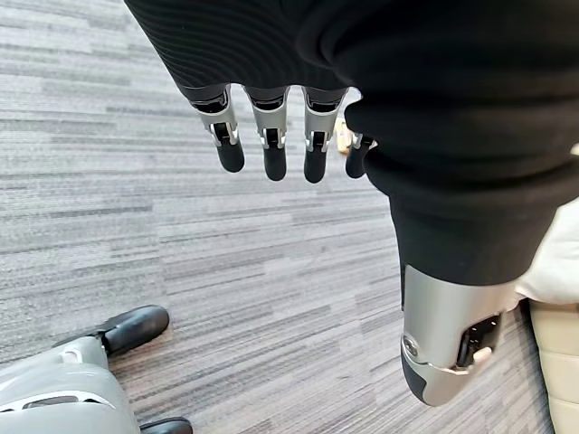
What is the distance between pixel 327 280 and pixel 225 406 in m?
0.362

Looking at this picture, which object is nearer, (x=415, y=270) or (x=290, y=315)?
(x=415, y=270)

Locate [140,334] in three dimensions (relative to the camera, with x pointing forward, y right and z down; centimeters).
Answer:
(49.9, -27.3, 17.7)

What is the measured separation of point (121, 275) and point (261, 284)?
27.8 centimetres

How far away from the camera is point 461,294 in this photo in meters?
0.060

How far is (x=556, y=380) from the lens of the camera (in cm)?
109.3

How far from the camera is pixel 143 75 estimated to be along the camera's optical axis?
0.614m

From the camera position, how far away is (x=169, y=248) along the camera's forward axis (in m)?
0.577

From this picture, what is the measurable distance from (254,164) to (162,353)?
45.7 centimetres

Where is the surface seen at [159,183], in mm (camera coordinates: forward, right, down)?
(589, -283, -102)

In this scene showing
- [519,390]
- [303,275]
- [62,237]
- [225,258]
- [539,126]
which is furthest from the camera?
[519,390]

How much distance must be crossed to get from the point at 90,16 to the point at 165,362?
0.721 metres

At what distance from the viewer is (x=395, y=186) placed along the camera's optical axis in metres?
0.060

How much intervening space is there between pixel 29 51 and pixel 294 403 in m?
0.898

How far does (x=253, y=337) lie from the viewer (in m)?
0.631

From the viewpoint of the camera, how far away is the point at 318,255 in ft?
2.458

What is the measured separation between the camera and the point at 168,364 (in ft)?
1.790

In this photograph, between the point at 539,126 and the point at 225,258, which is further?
the point at 225,258

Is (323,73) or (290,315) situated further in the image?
(290,315)

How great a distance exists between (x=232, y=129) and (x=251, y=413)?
2.072 feet

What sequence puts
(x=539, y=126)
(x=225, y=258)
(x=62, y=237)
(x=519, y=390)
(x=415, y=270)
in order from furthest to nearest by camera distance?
1. (x=519, y=390)
2. (x=225, y=258)
3. (x=62, y=237)
4. (x=415, y=270)
5. (x=539, y=126)

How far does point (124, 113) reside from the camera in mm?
584

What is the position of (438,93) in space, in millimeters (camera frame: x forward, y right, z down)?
(47, 23, -23)
